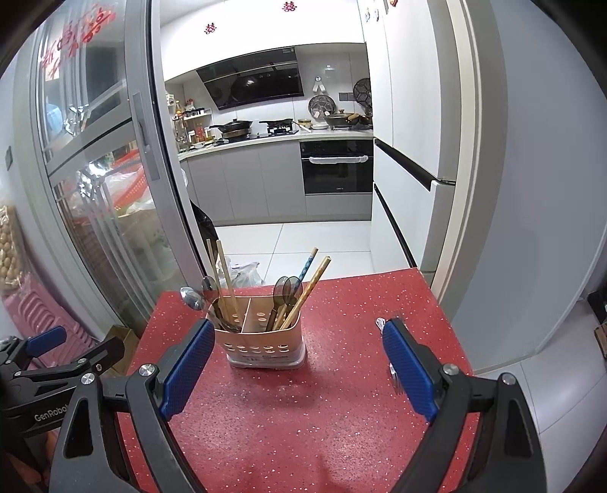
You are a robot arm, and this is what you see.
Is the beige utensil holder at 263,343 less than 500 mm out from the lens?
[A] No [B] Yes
[B]
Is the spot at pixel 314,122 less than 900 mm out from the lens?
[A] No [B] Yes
[A]
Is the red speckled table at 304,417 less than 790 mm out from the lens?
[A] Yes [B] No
[A]
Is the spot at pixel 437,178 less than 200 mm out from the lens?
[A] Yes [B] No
[B]
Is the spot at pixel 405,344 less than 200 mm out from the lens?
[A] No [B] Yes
[B]
